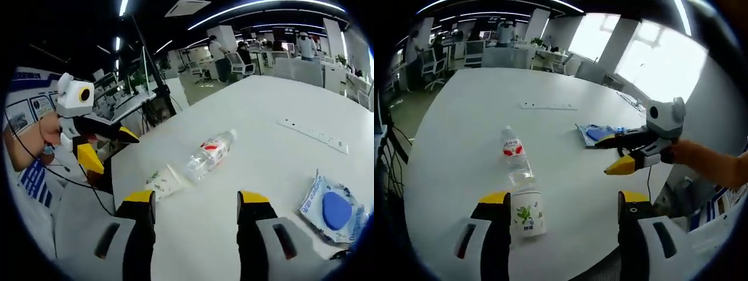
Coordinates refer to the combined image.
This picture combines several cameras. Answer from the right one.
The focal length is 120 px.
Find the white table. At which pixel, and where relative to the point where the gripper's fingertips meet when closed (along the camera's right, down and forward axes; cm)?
(479, 111), offset (-31.4, -15.4, 24.7)

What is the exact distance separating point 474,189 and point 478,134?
17.3cm

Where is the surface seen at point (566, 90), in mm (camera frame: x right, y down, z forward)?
(15, -327, 780)

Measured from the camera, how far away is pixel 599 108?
0.758 m

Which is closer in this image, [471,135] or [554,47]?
[471,135]

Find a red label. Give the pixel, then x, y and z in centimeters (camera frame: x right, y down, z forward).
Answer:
(512, 149), at (-11.6, 2.1, 26.1)

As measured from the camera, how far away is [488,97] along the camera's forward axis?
443 mm

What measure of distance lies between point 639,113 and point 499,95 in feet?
4.402

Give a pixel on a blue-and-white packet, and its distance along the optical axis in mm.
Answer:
(596,134), 503 mm

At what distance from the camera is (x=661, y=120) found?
169mm

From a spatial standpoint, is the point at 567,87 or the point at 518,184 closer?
the point at 518,184

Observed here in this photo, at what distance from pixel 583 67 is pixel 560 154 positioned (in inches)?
80.85

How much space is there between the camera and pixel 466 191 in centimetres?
19.3

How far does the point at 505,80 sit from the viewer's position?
2.021ft

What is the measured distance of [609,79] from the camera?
211.7cm

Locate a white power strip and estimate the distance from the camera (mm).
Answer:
[548,106], 544 mm

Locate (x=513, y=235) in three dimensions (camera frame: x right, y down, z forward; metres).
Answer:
(-0.101, 0.191, 0.174)

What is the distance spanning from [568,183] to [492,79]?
701 millimetres

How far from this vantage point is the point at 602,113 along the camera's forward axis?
0.721 m

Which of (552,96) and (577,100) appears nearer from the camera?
(552,96)

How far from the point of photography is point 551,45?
451.1 centimetres
